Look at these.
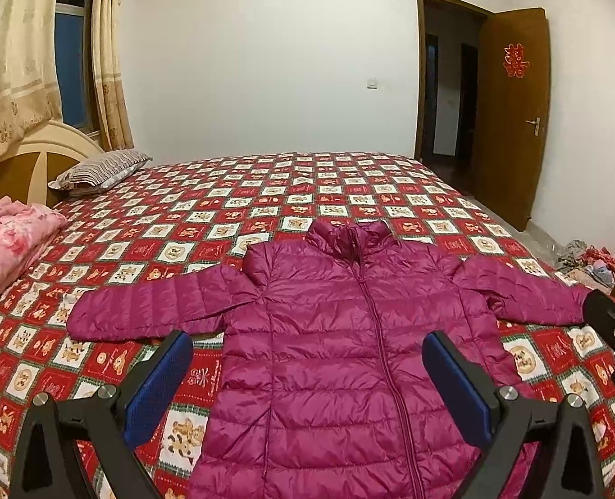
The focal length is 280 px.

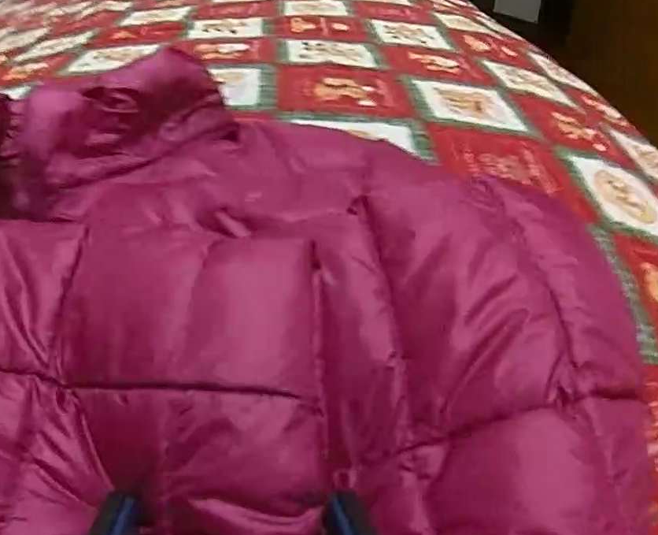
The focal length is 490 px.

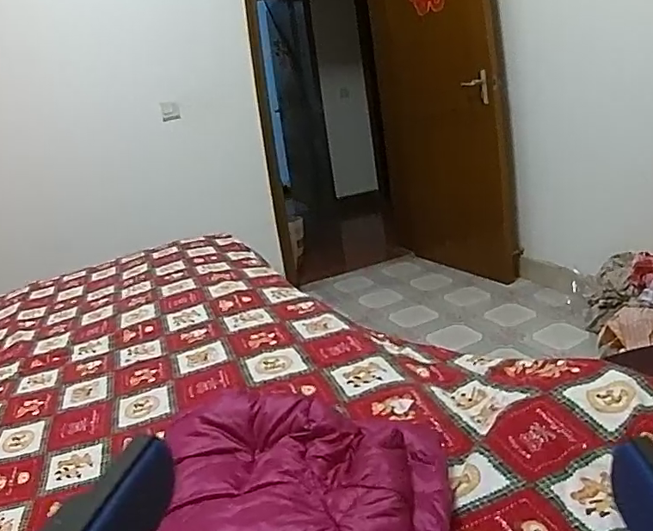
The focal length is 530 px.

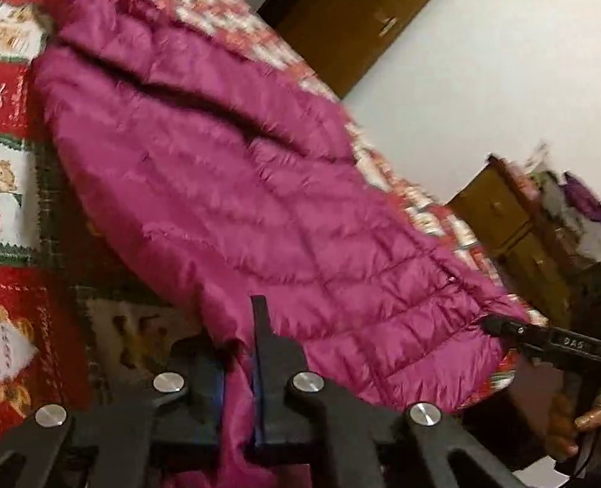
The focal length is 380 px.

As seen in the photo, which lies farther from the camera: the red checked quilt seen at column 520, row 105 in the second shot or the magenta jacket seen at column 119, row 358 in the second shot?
the red checked quilt
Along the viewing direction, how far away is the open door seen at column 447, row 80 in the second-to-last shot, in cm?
244.0 cm
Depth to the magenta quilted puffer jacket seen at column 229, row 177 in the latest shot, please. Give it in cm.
26.4 cm
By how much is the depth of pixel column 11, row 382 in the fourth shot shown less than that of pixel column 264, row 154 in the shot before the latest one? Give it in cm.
246.9 cm
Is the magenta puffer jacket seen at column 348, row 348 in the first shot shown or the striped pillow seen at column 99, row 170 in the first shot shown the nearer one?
the magenta puffer jacket
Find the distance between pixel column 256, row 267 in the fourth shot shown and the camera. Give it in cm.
22.6 cm
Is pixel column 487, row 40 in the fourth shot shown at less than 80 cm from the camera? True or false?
false
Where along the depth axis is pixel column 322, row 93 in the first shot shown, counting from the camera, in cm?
201.3 cm
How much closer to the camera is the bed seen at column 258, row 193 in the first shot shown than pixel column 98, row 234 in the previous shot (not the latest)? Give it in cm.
137.1 cm
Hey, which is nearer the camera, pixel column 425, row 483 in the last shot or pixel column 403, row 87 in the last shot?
pixel column 425, row 483 in the last shot
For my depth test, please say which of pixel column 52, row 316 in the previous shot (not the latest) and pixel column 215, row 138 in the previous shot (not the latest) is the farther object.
pixel column 215, row 138 in the previous shot (not the latest)
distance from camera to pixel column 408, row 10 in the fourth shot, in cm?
216.6 cm
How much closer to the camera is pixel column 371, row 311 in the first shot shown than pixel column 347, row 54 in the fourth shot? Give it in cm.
205.1 cm
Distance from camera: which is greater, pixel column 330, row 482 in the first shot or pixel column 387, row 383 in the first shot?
pixel column 387, row 383 in the first shot
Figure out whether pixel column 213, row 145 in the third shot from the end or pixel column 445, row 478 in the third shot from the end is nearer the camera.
pixel column 445, row 478 in the third shot from the end
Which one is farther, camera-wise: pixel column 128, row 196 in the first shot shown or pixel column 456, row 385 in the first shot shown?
pixel column 128, row 196 in the first shot shown
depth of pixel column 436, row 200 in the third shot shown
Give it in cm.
276.6 cm
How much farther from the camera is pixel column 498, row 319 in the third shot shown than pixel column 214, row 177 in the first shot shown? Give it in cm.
100.5 cm
